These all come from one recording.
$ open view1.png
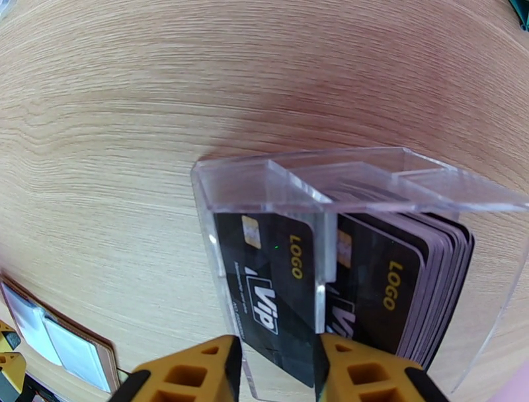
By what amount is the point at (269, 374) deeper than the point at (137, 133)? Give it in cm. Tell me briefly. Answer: 6.1 cm.
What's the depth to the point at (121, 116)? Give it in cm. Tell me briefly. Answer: Maybe 10.6 cm.
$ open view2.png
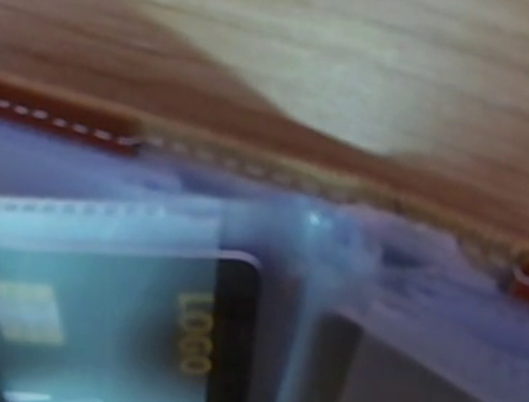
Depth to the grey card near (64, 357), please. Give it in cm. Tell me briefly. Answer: 7.5 cm, roughly.
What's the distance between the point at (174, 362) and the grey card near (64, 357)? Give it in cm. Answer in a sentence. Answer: It's about 1.4 cm.
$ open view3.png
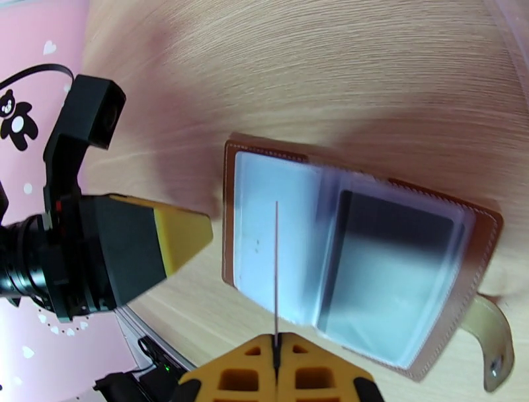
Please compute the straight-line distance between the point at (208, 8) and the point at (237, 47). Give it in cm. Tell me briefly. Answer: Around 5.2 cm.
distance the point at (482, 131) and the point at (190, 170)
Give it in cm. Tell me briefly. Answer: Looks like 19.4 cm.
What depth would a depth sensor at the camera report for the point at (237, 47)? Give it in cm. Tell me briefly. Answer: Approximately 15.1 cm.
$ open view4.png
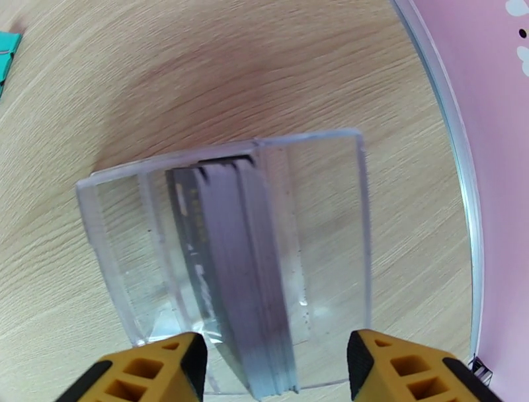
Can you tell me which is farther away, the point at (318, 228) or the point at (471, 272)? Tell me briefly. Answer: The point at (471, 272), I'd say.
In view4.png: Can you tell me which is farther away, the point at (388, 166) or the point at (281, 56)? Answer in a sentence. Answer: My answer is the point at (388, 166).
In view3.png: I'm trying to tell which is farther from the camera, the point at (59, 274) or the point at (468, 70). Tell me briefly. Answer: the point at (59, 274)
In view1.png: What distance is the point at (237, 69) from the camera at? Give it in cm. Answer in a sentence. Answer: I'd say 10.0 cm.
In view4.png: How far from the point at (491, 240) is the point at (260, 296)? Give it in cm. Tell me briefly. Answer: Straight line: 29.1 cm.
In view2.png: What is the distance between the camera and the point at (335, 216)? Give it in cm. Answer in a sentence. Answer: That's 6.4 cm.
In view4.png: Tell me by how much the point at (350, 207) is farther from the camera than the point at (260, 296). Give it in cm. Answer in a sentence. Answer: It's 7.3 cm deeper.
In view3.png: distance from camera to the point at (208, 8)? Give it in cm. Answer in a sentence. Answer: The camera is 15.7 cm from the point at (208, 8).
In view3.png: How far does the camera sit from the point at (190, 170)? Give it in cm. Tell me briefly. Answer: 20.8 cm from the camera.
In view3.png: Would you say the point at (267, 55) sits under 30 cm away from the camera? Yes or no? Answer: Yes
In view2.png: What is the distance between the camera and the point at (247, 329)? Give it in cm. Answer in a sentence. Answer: Its depth is about 7.3 cm.
